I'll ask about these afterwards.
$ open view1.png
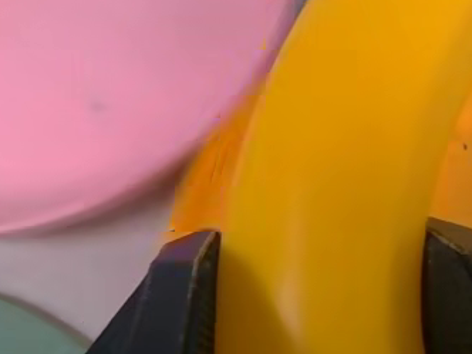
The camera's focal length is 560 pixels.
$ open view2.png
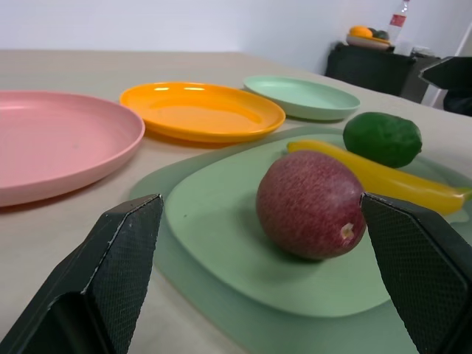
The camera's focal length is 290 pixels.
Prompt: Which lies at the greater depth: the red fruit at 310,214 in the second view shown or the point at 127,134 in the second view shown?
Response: the point at 127,134 in the second view shown

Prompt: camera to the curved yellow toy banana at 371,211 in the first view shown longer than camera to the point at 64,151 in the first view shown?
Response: no

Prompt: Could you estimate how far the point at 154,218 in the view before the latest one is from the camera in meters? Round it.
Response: about 0.18 m

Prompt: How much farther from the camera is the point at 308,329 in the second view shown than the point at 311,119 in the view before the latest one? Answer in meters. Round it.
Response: 0.04 m

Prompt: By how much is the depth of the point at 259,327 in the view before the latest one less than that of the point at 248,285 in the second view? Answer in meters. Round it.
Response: 0.07 m

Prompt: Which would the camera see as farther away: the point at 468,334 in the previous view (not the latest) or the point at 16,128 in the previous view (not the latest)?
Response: the point at 16,128 in the previous view (not the latest)

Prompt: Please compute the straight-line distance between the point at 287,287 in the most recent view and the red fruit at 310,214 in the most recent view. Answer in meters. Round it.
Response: about 0.04 m

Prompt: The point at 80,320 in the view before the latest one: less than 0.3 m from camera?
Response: yes

